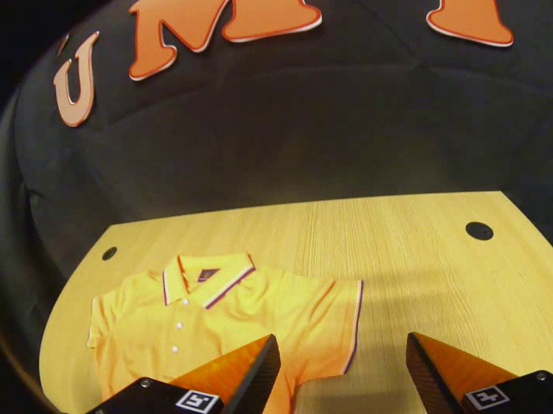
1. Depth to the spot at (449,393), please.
5.0 centimetres
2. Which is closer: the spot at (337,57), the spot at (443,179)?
the spot at (337,57)
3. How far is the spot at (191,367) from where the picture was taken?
22.9 centimetres
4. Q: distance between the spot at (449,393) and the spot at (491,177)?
51.9 centimetres
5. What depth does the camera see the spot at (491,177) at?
37.2 centimetres
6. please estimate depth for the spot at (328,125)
39.3 centimetres
